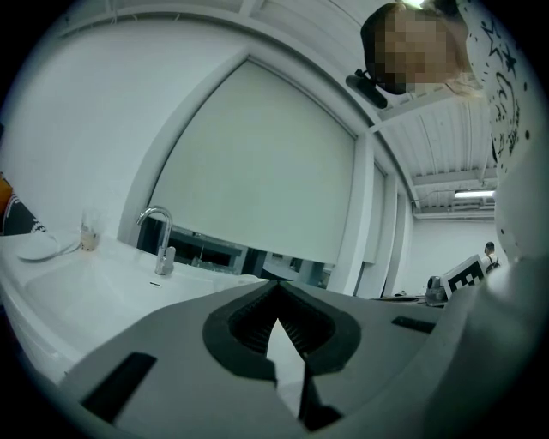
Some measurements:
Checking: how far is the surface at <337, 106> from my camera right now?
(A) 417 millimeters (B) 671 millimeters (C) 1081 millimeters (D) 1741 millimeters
C
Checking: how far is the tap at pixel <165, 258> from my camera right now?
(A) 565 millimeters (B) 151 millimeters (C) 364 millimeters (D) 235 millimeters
C
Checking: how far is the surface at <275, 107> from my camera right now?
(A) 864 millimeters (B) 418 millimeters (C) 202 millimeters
A
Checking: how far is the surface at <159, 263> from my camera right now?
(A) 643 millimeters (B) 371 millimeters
B
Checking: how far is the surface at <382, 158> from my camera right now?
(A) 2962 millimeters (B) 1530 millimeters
B
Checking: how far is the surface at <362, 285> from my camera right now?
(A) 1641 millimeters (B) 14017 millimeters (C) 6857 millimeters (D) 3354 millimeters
A
